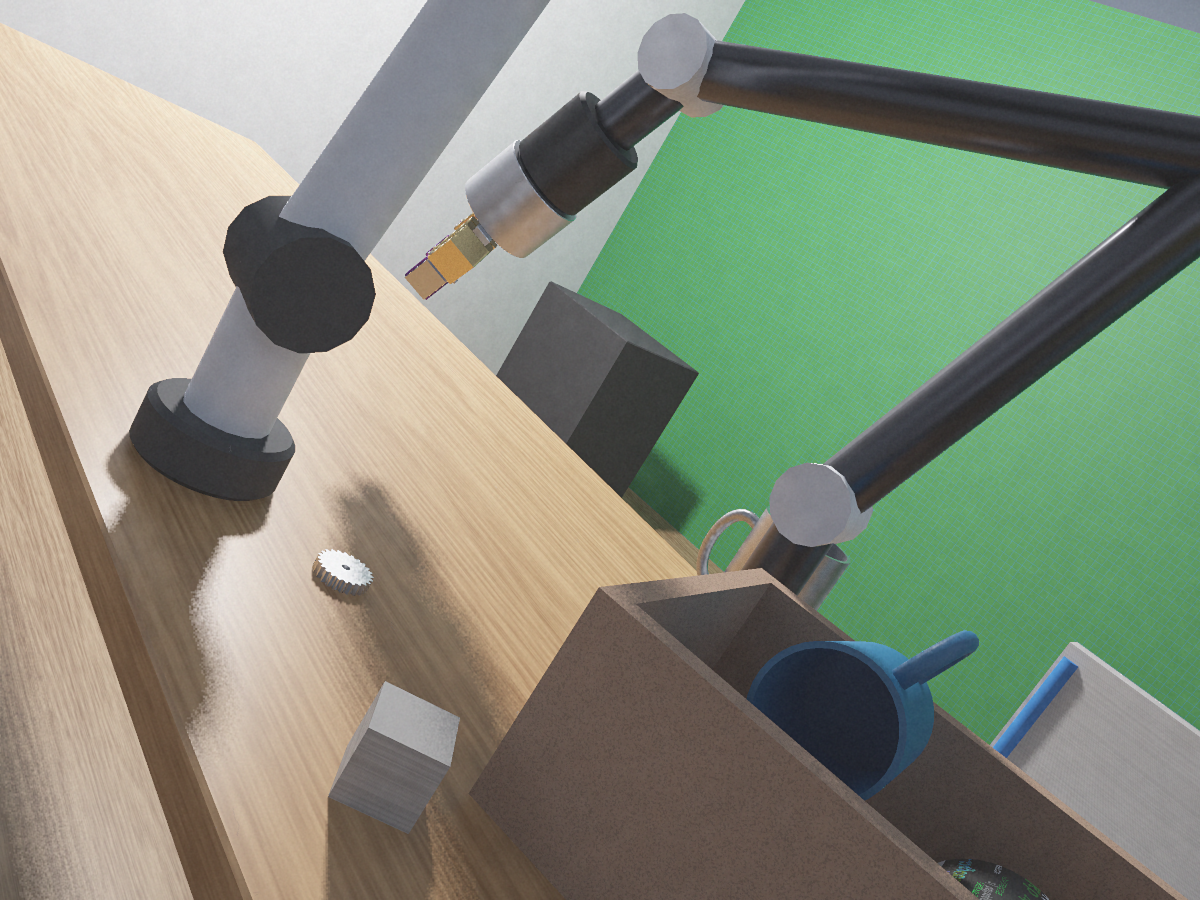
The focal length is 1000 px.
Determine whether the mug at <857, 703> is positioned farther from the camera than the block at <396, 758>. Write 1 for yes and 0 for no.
1
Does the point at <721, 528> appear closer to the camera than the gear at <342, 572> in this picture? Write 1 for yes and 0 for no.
0
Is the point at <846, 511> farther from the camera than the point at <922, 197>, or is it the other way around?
It would be the point at <922, 197>.
